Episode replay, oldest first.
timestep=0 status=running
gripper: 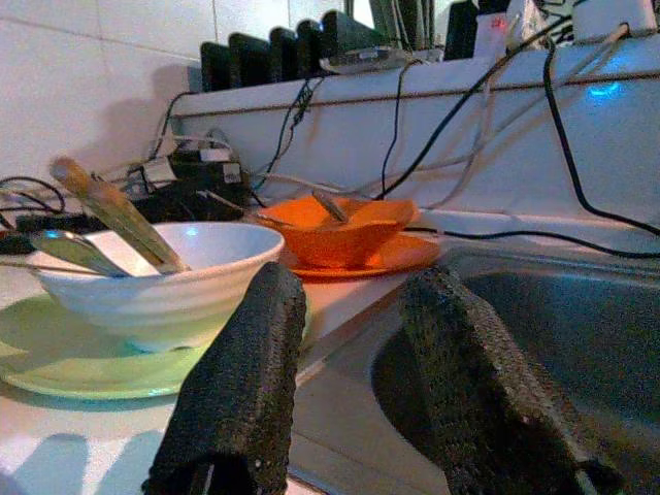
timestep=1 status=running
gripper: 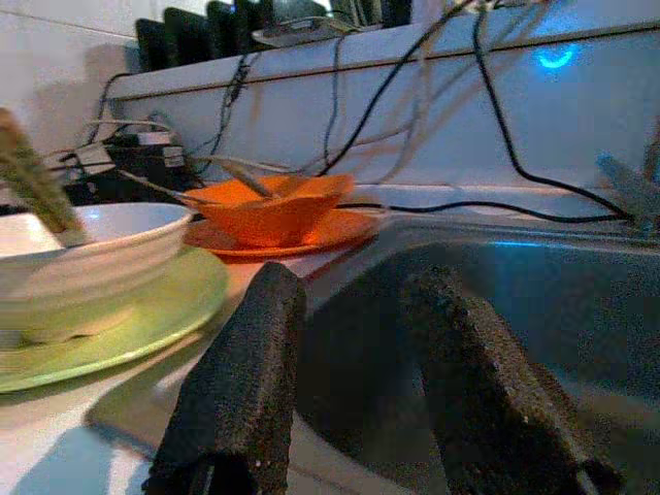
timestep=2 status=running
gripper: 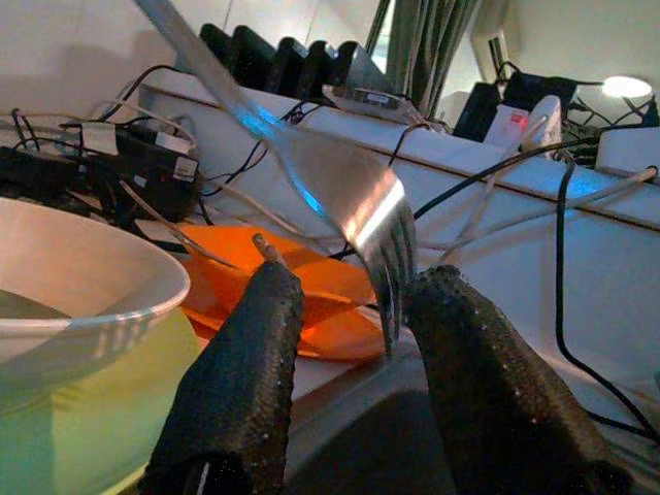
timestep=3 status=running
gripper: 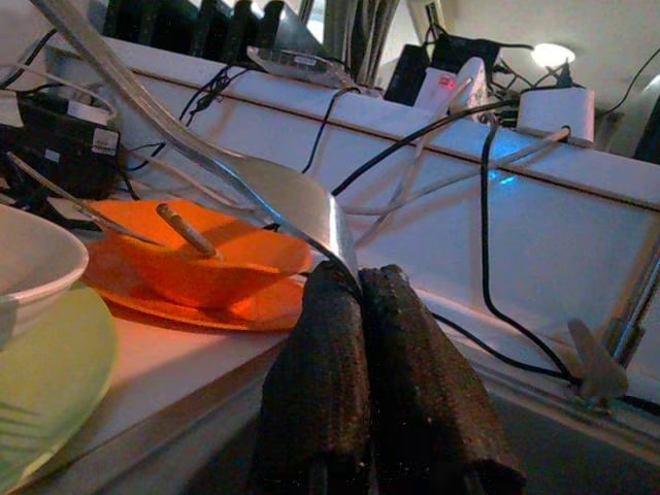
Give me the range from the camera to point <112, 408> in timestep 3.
20.6 cm
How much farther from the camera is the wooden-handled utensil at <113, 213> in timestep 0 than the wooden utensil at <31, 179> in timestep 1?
3.2 cm
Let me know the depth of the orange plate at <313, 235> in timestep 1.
45.3 cm
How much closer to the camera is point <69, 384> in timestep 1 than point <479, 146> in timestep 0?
32.5 cm
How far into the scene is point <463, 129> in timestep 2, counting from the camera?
53.8 cm
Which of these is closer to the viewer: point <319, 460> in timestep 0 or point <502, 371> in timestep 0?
Point <502, 371> in timestep 0
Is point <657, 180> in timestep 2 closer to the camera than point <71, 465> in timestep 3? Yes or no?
No
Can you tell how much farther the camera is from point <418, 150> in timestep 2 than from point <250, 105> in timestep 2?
37.6 cm
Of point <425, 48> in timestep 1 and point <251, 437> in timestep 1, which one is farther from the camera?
Point <425, 48> in timestep 1
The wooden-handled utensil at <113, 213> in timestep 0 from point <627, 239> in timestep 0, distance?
50.8 cm
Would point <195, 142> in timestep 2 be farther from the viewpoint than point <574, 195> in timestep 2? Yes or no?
Yes
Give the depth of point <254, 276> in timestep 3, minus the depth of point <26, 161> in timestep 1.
14.4 cm
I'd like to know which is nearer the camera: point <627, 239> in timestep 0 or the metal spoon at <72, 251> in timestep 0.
The metal spoon at <72, 251> in timestep 0
